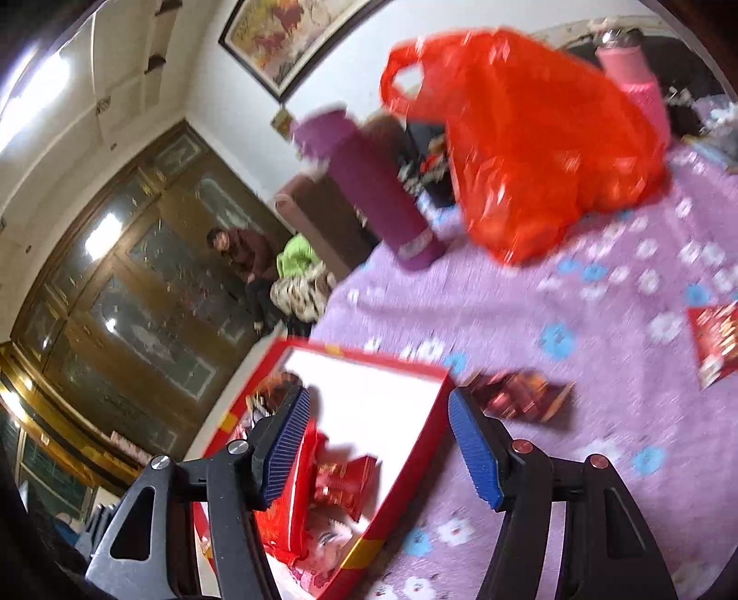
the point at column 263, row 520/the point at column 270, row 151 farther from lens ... The point at column 270, row 151
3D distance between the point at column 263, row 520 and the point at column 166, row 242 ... 3.1 m
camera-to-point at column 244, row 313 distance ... 2.9 m
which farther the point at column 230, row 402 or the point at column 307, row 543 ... The point at column 230, row 402
